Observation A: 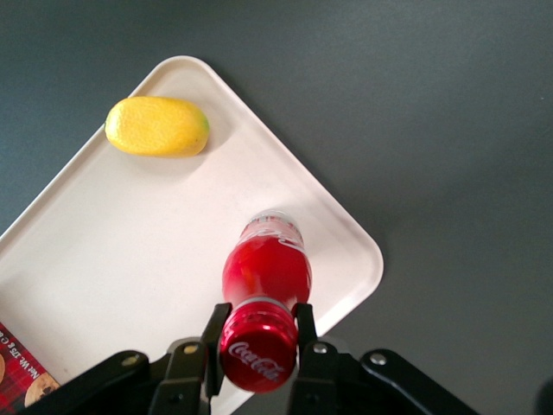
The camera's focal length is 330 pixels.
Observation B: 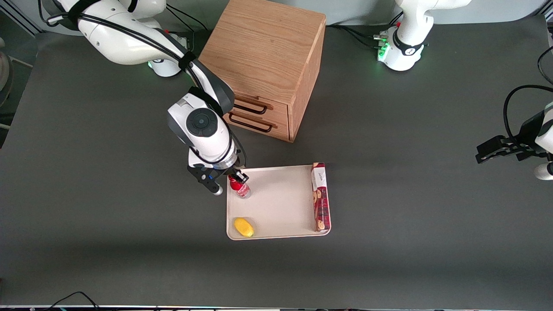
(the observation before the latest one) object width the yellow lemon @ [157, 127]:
4.5 cm
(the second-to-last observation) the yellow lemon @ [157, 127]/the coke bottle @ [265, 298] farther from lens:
the yellow lemon
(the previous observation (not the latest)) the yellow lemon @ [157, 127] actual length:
8.0 cm
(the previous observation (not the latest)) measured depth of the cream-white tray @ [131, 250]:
30.8 cm
